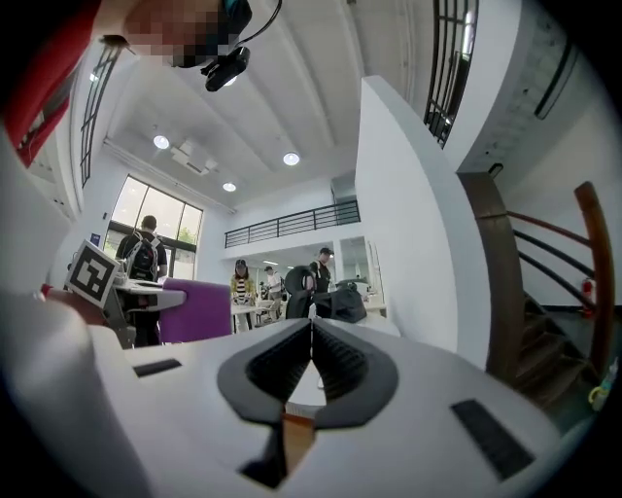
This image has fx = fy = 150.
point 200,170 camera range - 355.8cm
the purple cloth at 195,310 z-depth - 20.4cm
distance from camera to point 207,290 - 23.0cm
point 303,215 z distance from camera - 489.9cm
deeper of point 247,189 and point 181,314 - Point 247,189
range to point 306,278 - 86.0cm
